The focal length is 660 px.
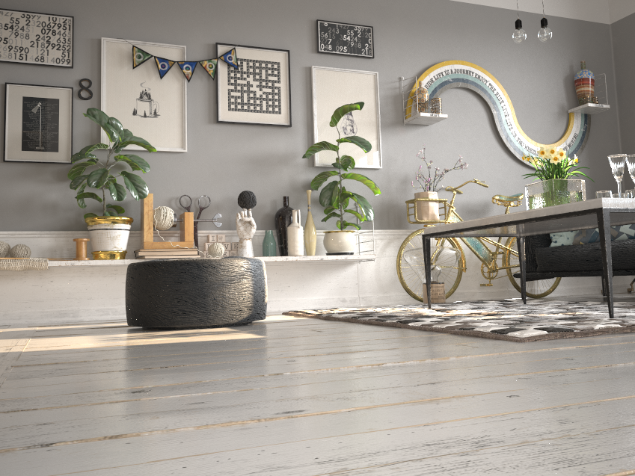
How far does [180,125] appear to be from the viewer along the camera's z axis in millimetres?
4754

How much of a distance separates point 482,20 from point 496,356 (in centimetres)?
474

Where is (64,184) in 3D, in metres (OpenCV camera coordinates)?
(-1.69, -0.36, 4.47)

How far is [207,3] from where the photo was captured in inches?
193

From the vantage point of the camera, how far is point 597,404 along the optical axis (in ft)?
3.50

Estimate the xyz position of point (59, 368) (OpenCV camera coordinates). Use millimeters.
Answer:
(-712, 358, 1872)

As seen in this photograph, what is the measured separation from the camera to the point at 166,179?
4.71m

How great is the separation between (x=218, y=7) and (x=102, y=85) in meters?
1.07

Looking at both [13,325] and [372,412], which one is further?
[13,325]

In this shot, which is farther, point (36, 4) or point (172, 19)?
point (172, 19)

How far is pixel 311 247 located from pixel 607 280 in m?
2.50

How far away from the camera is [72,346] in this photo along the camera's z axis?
2538 millimetres

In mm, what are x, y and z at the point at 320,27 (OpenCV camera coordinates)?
(24, -1681, 5200)

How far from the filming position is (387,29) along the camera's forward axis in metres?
5.44

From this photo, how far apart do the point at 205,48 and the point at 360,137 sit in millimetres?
1335

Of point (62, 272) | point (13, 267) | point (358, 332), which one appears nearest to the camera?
point (358, 332)

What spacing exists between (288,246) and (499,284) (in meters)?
2.02

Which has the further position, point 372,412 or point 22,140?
point 22,140

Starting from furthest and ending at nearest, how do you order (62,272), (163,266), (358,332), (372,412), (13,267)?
(62,272)
(13,267)
(163,266)
(358,332)
(372,412)

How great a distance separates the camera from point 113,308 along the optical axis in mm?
4519

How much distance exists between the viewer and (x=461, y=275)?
17.3ft

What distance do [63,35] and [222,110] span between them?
118 cm

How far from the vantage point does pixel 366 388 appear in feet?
4.36
